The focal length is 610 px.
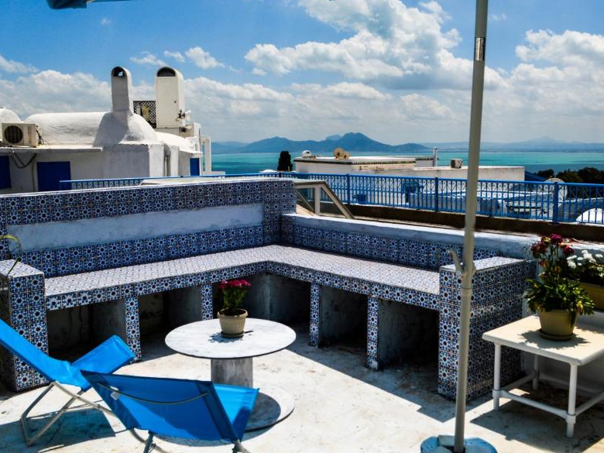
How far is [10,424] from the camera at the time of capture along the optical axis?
15.8ft

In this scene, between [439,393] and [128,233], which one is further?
[128,233]

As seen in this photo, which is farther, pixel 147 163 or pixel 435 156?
pixel 435 156

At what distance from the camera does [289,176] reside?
15.7 metres

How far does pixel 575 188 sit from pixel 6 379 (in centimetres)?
912

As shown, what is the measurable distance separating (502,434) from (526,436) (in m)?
0.17

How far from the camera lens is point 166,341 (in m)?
4.94

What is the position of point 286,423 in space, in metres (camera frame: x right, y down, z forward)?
(-0.11, 1.52, 4.79)

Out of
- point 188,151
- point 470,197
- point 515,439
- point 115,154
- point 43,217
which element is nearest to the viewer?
point 470,197

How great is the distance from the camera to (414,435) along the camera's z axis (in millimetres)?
4548

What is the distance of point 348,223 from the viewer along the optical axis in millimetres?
7429

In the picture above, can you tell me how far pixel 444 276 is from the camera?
16.8 ft

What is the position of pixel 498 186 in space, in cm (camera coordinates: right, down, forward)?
(403, -83, 1246)

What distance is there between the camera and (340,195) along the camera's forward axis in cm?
1474

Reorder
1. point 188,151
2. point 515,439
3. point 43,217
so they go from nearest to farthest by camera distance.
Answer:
point 515,439
point 43,217
point 188,151

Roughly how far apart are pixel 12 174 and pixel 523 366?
18999mm

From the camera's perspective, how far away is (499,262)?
5384 mm

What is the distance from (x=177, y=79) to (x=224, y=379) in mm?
26194

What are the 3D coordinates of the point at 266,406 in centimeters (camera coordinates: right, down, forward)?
(-29, 146, 505)

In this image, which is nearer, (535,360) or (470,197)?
(470,197)

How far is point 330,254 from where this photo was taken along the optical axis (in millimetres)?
7467

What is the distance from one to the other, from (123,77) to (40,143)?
3755 mm

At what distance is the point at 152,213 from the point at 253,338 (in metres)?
2.81
